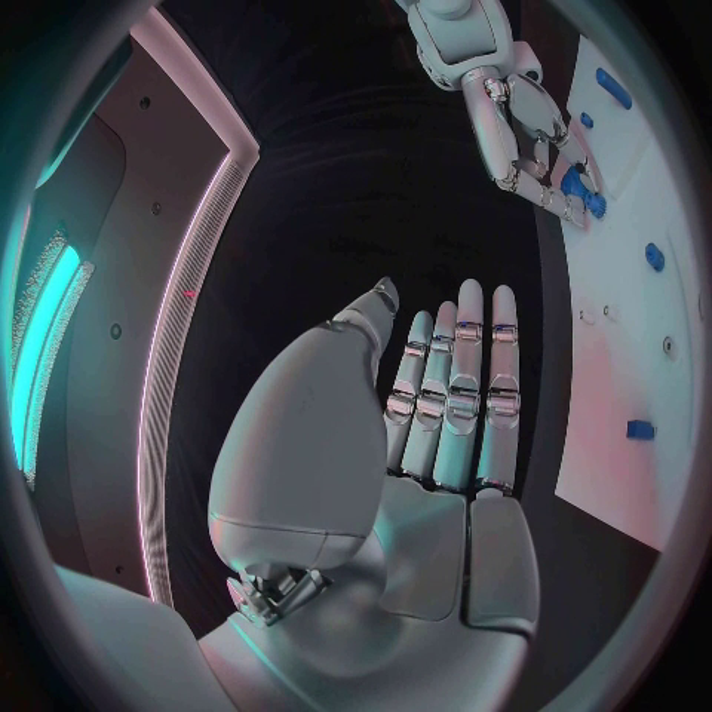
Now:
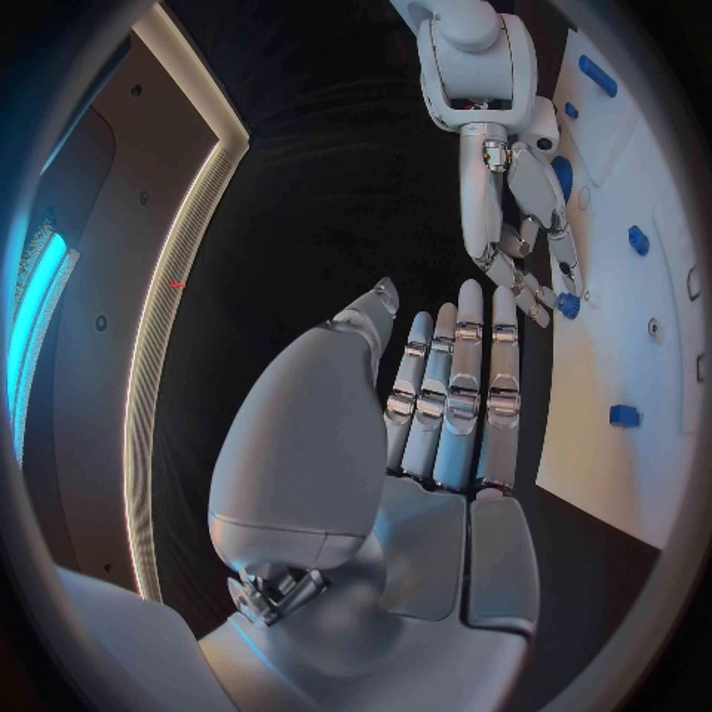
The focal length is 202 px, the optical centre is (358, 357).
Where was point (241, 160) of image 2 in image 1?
[251, 171]
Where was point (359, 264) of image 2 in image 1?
[372, 272]
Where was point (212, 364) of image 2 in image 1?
[227, 371]
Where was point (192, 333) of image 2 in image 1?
[206, 340]
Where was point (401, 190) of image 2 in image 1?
[412, 197]
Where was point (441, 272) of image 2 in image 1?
[453, 278]
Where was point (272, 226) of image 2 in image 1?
[284, 235]
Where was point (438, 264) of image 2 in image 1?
[450, 270]
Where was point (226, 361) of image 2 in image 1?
[240, 368]
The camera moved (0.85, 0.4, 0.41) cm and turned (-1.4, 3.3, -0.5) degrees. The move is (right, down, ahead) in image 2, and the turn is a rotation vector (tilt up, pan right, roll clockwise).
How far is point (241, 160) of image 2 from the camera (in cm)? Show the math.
Match in image 1: (251, 171)
Lens distortion: too large to triangulate
Estimated depth ≈ 105.1 cm
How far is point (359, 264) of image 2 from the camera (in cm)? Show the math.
Match in image 1: (372, 272)
Lens distortion: too large to triangulate
Estimated depth ≈ 69.5 cm
